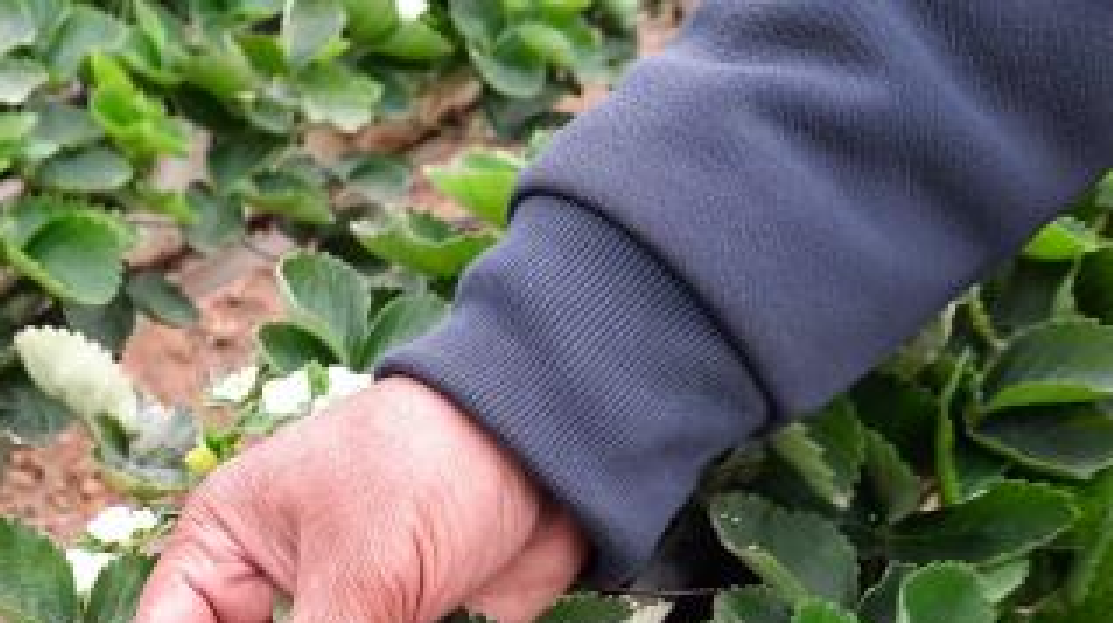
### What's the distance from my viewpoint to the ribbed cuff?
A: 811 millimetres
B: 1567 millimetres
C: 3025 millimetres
A

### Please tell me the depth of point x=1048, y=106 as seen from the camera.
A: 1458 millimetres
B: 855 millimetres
B

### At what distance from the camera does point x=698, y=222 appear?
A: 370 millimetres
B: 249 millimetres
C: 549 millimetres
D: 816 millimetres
D

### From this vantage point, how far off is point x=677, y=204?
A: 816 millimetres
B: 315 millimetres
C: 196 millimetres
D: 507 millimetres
A

